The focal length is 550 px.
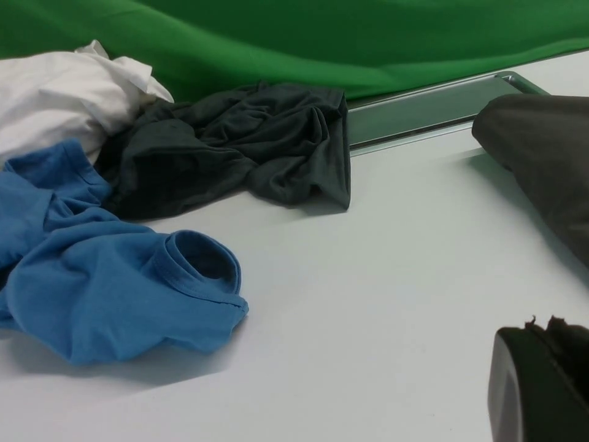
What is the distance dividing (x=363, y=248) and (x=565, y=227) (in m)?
0.140

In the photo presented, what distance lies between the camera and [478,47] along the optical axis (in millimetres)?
637

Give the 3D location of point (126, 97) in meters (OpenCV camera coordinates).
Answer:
(-0.156, -0.115, 0.533)

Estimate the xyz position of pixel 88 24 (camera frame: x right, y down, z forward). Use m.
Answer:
(-0.207, -0.198, 0.580)

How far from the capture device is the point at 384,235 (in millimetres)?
423

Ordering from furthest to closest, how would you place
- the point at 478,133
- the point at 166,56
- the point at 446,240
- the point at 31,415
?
the point at 166,56 > the point at 478,133 > the point at 446,240 > the point at 31,415

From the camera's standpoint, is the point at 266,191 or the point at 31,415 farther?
the point at 266,191

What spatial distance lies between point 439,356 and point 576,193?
0.490 ft

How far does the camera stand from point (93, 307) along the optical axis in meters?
0.356

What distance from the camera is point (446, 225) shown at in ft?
1.367

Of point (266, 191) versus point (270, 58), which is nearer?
point (266, 191)

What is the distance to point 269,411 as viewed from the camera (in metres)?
0.309

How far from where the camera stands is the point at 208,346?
341 millimetres

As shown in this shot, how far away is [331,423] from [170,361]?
0.118 meters

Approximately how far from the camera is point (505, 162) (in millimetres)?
434

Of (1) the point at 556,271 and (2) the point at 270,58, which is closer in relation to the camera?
(1) the point at 556,271

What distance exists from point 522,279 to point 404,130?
0.253 metres

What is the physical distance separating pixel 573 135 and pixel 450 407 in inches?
9.18

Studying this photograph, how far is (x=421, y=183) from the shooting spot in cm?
47.5

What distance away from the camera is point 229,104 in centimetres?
57.2

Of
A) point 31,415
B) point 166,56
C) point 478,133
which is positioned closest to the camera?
point 31,415

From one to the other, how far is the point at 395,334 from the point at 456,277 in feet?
0.212

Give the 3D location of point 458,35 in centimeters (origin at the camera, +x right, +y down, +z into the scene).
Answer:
(18.8, -21.2, 62.7)
